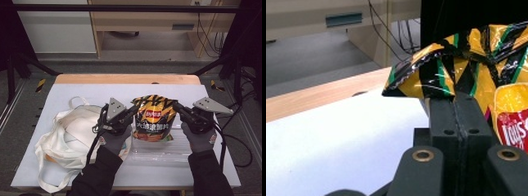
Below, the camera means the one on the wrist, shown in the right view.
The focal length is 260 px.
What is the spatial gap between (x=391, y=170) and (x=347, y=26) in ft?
4.33

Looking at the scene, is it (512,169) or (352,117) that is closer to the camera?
(512,169)

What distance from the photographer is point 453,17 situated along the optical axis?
1385 millimetres

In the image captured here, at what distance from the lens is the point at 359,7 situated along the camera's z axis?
1484mm

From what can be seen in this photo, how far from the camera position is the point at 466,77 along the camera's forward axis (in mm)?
153

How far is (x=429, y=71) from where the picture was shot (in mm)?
139

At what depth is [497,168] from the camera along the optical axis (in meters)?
0.06

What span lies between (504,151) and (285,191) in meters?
0.29

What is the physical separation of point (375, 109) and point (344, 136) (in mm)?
78

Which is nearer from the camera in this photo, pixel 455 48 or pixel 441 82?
pixel 441 82

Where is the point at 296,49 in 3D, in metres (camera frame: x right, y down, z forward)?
(-0.730, -0.356, 1.989)

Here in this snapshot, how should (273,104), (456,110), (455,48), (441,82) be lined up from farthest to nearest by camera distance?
(273,104) → (455,48) → (441,82) → (456,110)

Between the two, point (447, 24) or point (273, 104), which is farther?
point (447, 24)

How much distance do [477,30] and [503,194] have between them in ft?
0.41

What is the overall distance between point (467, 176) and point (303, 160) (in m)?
0.30

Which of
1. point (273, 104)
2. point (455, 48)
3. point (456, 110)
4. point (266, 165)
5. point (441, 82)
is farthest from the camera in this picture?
point (273, 104)

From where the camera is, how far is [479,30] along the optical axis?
0.529 feet

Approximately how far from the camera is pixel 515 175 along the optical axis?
60 mm

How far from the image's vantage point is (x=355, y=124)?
397 mm

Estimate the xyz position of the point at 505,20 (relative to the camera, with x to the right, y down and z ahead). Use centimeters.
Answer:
(54.0, -38.4, 123.8)

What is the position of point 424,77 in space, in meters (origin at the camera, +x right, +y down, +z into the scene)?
(0.015, -0.011, 0.135)

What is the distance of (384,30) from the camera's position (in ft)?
5.42

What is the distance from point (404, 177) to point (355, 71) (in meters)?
1.73
